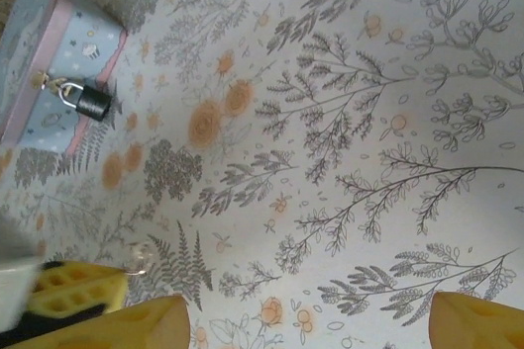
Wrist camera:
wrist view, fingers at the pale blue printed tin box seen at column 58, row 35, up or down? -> up
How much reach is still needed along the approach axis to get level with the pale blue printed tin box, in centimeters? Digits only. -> 34.0
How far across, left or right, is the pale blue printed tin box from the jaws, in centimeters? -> 24.8 to the left
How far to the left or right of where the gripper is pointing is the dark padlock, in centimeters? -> 23.0 to the left
